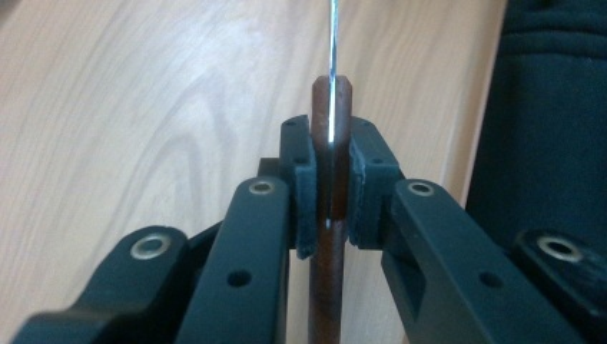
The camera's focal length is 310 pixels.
real distance pixel (x=478, y=20) to pixel (x=16, y=320) = 280 mm
closest to lens, pixel (x=85, y=187) or pixel (x=478, y=20) = Pixel (x=85, y=187)
pixel (x=6, y=129) distance from lens = 146 mm
estimated depth of pixel (x=92, y=37) = 157 mm
